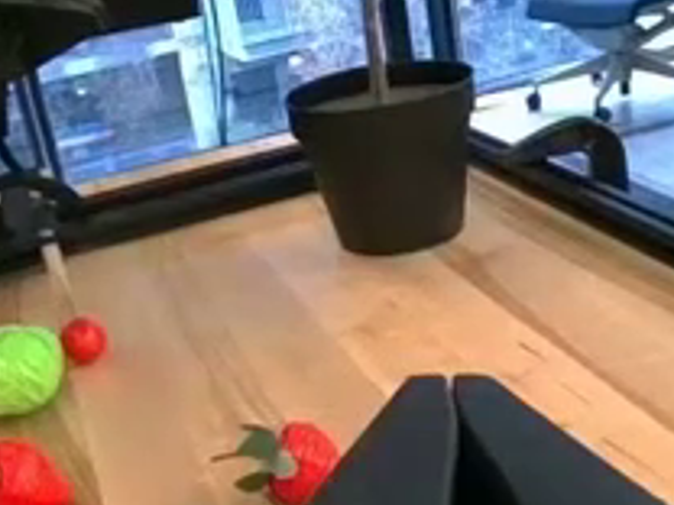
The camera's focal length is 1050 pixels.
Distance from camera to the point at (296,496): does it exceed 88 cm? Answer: No
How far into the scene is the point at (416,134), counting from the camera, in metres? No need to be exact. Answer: About 0.62 m
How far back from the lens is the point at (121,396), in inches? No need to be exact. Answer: About 21 in
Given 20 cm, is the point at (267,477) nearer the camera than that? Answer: No
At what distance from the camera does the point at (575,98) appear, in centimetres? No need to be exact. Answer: About 379 cm
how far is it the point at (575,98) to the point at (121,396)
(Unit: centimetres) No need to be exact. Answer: About 346 cm
